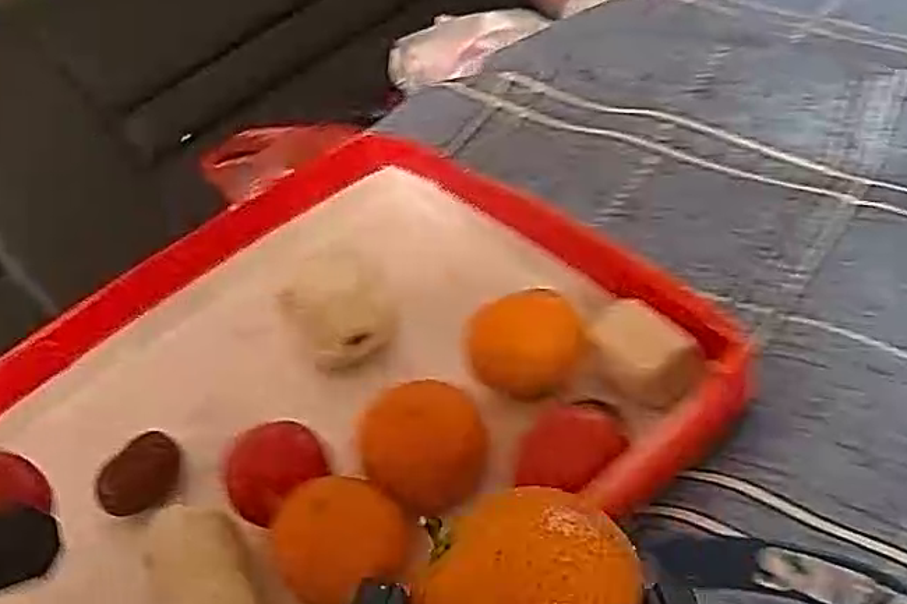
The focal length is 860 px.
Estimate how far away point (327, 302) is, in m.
0.263
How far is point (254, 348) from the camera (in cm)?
29.7
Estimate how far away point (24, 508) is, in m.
0.175
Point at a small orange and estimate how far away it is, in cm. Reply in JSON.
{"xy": [530, 338], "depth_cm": 24.1}
